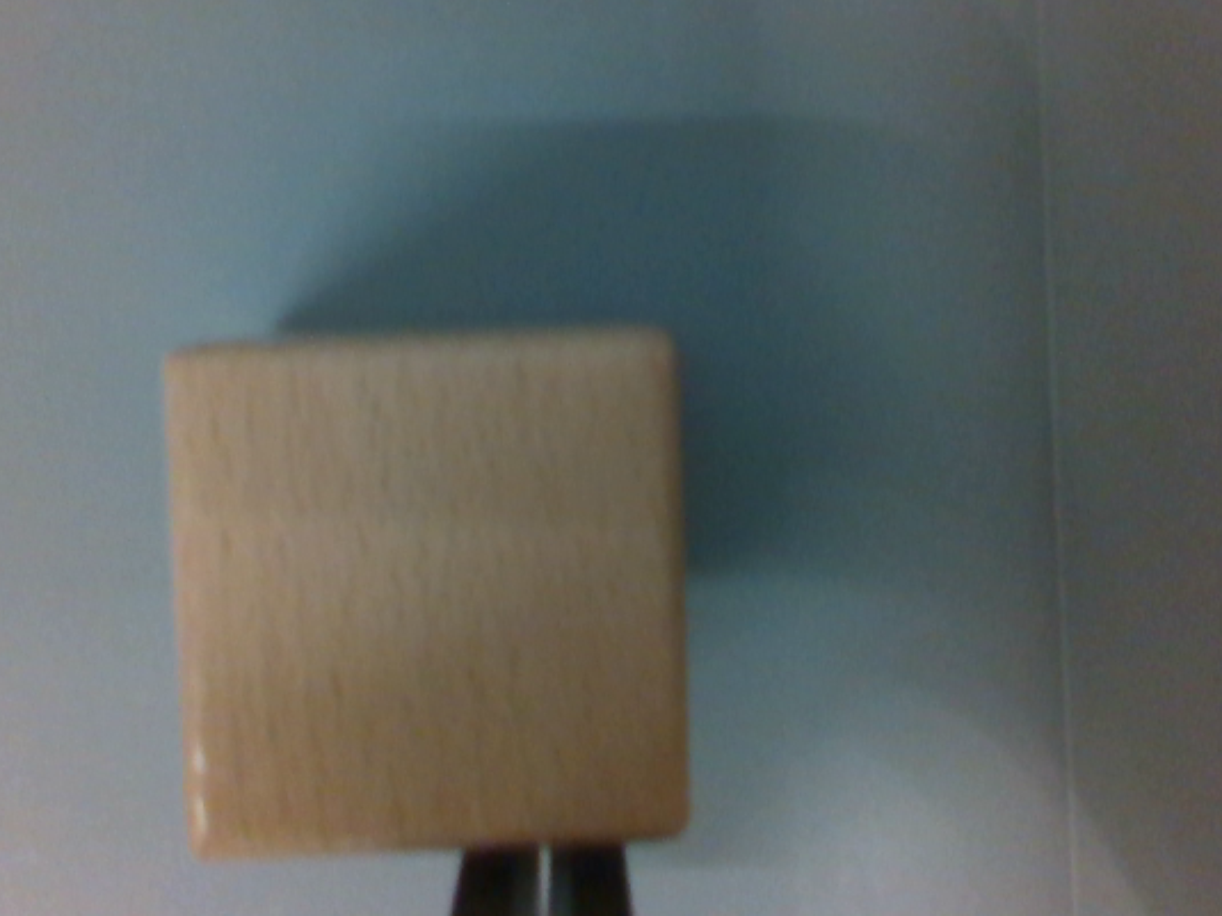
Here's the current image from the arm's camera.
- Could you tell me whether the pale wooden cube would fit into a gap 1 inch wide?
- No.
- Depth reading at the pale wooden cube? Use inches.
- It's 5 inches away.
